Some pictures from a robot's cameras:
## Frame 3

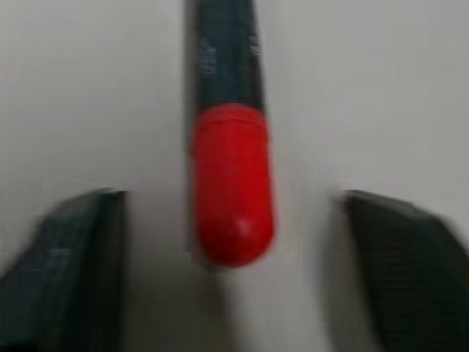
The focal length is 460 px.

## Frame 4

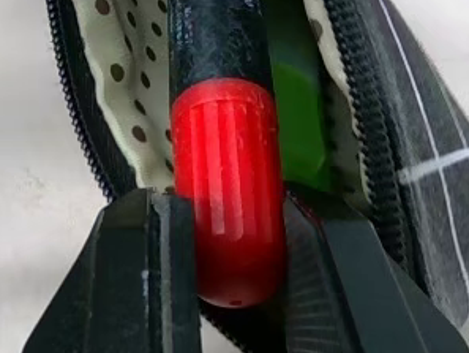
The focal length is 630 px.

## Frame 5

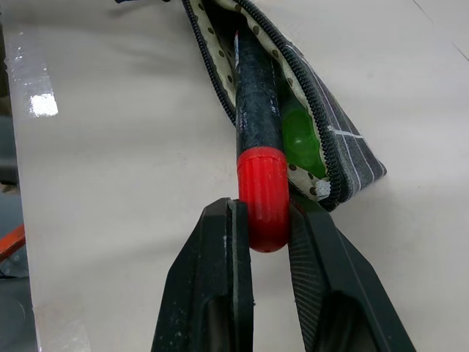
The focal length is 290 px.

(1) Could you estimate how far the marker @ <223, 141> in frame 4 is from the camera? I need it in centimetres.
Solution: 9.8 cm
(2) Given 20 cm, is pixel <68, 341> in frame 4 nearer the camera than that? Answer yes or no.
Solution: Yes
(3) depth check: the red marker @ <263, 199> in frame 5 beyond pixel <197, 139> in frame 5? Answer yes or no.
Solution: No
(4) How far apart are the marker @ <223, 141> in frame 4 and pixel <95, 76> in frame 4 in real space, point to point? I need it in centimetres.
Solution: 3.6 cm
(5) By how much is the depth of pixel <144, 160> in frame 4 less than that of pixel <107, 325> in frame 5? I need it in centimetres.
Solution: 4.1 cm
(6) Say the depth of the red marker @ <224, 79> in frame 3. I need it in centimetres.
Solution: 9.6 cm
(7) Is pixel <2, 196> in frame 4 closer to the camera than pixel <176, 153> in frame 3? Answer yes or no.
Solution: No
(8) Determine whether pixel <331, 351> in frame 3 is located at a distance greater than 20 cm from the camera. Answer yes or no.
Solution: No
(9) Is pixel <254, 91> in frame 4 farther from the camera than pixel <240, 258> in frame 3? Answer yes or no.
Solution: Yes
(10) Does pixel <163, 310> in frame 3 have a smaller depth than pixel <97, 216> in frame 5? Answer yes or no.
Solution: Yes
